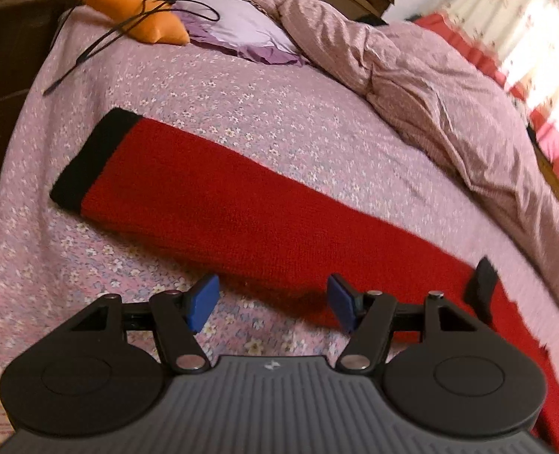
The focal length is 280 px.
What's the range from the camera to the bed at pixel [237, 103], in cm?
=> 31.6
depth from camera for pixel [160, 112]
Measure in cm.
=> 24.3
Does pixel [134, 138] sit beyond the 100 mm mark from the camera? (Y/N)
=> Y.
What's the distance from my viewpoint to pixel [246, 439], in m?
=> 0.039
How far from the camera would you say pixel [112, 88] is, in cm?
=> 24.1
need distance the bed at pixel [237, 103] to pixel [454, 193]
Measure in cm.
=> 45.4
